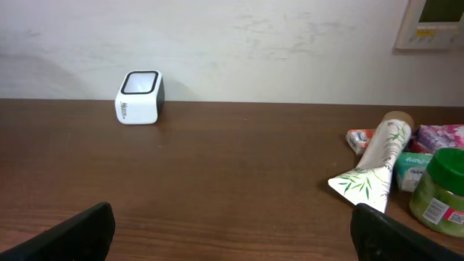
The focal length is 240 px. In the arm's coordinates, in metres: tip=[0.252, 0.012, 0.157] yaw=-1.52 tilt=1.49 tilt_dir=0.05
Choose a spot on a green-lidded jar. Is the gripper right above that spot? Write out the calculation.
Green-lidded jar: at (441, 192)
Spot straight below the gripper: below the picture
Error right in the picture ≈ 0.234 m
Error up in the picture ≈ 0.128 m
Picture right, in the arm's axes = (cos(yaw), sin(yaw)) = (cos(-1.52), sin(-1.52)) = (0.051, -0.999)
Picture up, in the arm's axes = (-sin(yaw), cos(yaw)) = (0.999, 0.051)
Move = error right · picture right + error up · picture up = 0.234 · (0.051, -0.999) + 0.128 · (0.999, 0.051) = (0.140, -0.227) m
Goal = tip + move = (0.252, 0.012) + (0.140, -0.227) = (0.392, -0.215) m
Distance to move = √(0.140² + (-0.227)²) = 0.267 m
Lined up (within 0.02 m)? 0.267 ≥ 0.02, so no
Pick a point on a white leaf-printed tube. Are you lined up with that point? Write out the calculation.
White leaf-printed tube: at (373, 164)
Spot straight below the gripper: below the picture
Error right in the picture ≈ 0.211 m
Error up in the picture ≈ 0.214 m
Picture right, in the arm's axes = (cos(yaw), sin(yaw)) = (cos(-1.52), sin(-1.52)) = (0.051, -0.999)
Picture up, in the arm's axes = (-sin(yaw), cos(yaw)) = (0.999, 0.051)
Move = error right · picture right + error up · picture up = 0.211 · (0.051, -0.999) + 0.214 · (0.999, 0.051) = (0.225, -0.200) m
Goal = tip + move = (0.252, 0.012) + (0.225, -0.200) = (0.477, -0.188) m
Distance to move = √(0.225² + (-0.200)²) = 0.301 m
Lined up (within 0.02 m)? 0.301 ≥ 0.02, so no
